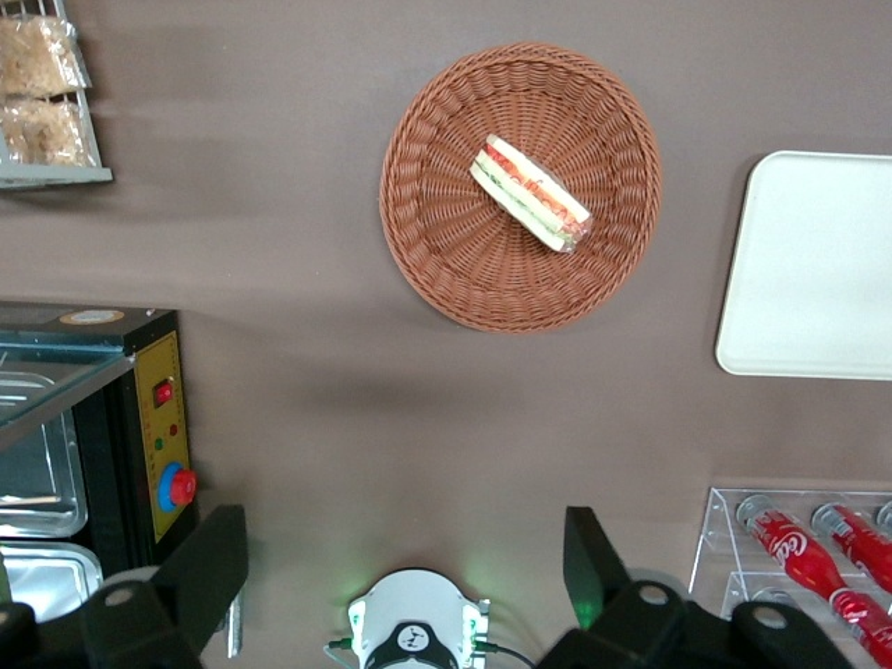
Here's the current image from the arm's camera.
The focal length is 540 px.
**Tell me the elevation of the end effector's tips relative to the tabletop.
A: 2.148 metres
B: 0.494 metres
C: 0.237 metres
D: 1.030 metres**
B

